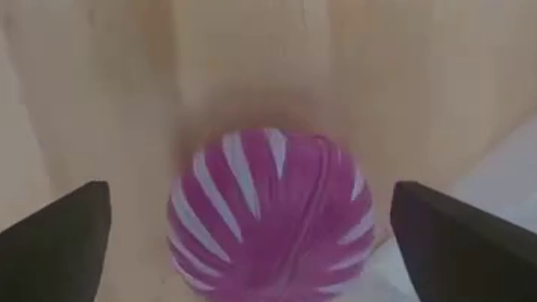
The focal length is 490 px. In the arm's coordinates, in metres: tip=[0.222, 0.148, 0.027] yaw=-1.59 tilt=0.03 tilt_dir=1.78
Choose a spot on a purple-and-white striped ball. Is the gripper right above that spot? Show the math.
Purple-and-white striped ball: pixel (241, 245)
Spot straight below the gripper: (252, 126)
Error right in the picture ≈ -0.004 m
Error up in the picture ≈ -0.018 m
Picture right, in the arm's axes = (cos(yaw), sin(yaw)) = (cos(-1.59), sin(-1.59)) = (-0.019, -1.000)
Picture up, in the arm's axes = (-sin(yaw), cos(yaw)) = (1.000, -0.019)
Move = error right * picture right + error up * picture up = -0.004 * (-0.019, -1.000) + (-0.018) * (1.000, -0.019) = (-0.018, 0.004) m
New position = tip + move = (0.222, 0.148) + (-0.018, 0.004) = (0.204, 0.152) m
Length of the move = sqrt((-0.018)^2 + 0.004^2) = 0.018 m
Lined up (within 0.02 m)? 0.018 < 0.02, so yes
